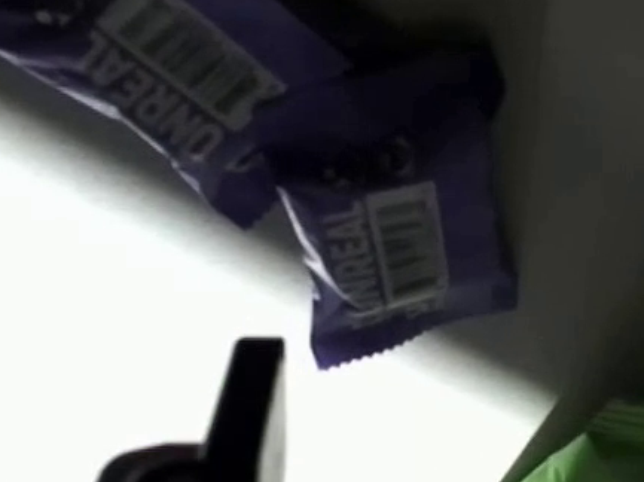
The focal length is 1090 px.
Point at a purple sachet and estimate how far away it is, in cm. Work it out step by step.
Position in the image: (374, 139)
Endpoints: (296, 230), (492, 181)
Apparent size = sqrt((492 - 296)^2 + (230 - 181)^2) = 202 px
Real size: about 3.9 cm
Distance from the camera = focal length * real size / apparent size = 1090 * 3.9 / 202 = 21.0 cm
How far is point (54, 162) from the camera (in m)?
0.211
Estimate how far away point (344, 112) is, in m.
0.199
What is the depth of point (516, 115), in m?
0.221
